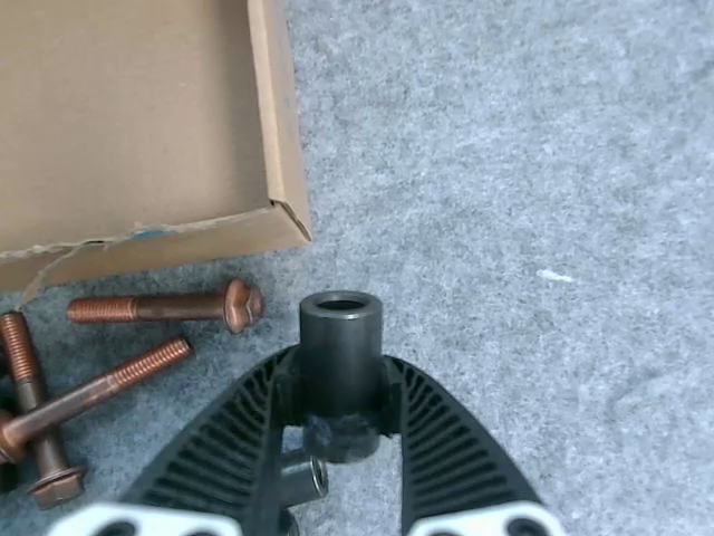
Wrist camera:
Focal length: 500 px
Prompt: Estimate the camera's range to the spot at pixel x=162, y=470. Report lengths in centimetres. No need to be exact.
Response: The spot at pixel x=162, y=470 sits 8 cm from the camera.

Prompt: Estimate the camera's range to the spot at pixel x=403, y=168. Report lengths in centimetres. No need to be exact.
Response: The spot at pixel x=403, y=168 sits 20 cm from the camera.

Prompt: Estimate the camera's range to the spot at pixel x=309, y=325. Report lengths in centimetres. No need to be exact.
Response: The spot at pixel x=309, y=325 sits 11 cm from the camera.

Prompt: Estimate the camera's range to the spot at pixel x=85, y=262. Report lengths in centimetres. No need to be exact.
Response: The spot at pixel x=85, y=262 sits 17 cm from the camera.

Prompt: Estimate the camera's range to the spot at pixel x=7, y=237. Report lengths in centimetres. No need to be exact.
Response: The spot at pixel x=7, y=237 sits 21 cm from the camera.

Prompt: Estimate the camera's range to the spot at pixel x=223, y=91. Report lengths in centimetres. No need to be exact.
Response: The spot at pixel x=223, y=91 sits 21 cm from the camera.

